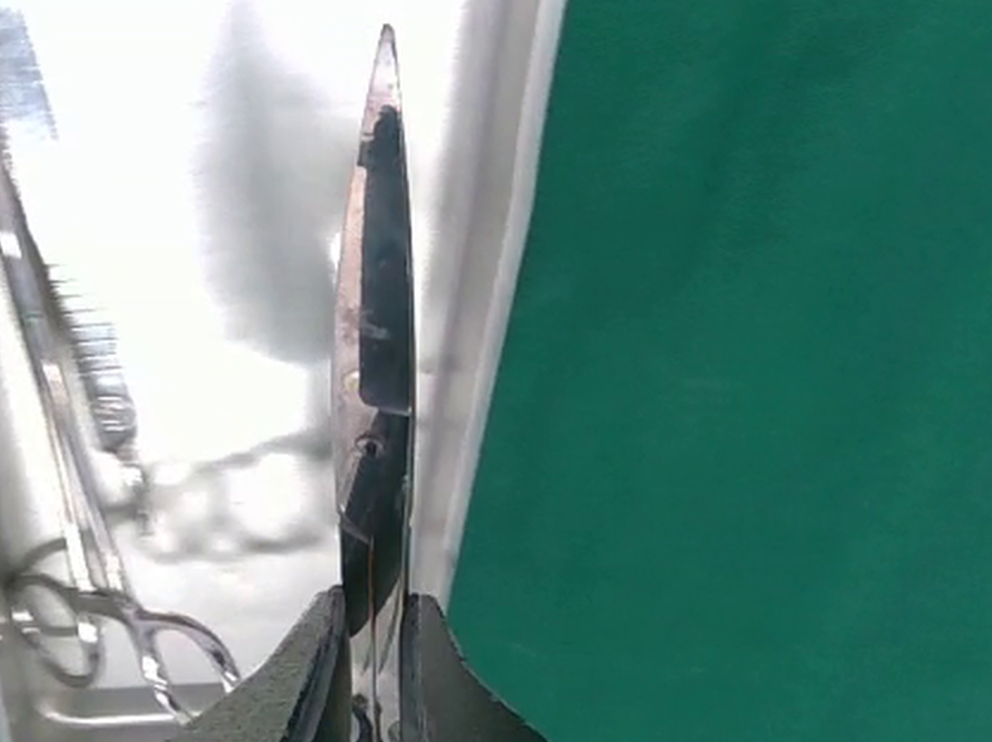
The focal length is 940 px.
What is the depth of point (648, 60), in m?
0.16
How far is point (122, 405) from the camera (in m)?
0.18
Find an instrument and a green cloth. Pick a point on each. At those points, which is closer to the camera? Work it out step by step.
Instrument: at (377, 296), depth ≈ 12.5 cm
Green cloth: at (826, 522), depth ≈ 23.7 cm
Comparison: 12.5 < 23.7
Closer: instrument
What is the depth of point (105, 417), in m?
0.18
